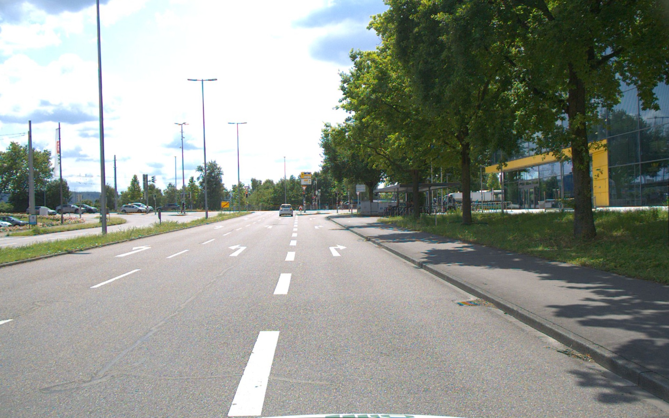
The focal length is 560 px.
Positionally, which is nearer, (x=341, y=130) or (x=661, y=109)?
(x=661, y=109)

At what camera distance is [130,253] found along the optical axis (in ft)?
60.6

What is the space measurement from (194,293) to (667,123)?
121 feet

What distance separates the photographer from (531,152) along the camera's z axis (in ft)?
56.2

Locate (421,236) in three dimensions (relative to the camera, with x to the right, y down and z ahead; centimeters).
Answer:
(354, 127, 2431)

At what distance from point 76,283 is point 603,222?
58.5ft

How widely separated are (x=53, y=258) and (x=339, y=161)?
45.5 m

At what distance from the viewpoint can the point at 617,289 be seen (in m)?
8.94

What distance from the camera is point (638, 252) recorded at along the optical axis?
42.4 feet

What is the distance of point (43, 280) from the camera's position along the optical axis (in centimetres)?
1184

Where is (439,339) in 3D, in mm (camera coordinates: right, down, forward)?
(1165, 1492, 6597)

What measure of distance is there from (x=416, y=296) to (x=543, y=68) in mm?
8886

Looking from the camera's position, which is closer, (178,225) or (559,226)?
(559,226)

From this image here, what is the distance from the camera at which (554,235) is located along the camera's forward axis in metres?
18.8

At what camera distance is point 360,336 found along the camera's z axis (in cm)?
679

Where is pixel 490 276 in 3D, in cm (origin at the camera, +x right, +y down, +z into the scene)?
(298, 133, 1117)

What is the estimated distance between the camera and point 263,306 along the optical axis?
8.79m

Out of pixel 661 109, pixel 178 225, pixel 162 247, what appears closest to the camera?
pixel 661 109

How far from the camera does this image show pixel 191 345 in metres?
6.33

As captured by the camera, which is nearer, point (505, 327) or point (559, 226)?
point (505, 327)

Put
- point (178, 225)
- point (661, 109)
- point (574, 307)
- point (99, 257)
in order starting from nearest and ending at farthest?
1. point (574, 307)
2. point (99, 257)
3. point (661, 109)
4. point (178, 225)

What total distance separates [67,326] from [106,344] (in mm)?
1484

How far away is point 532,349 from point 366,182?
59.8 metres
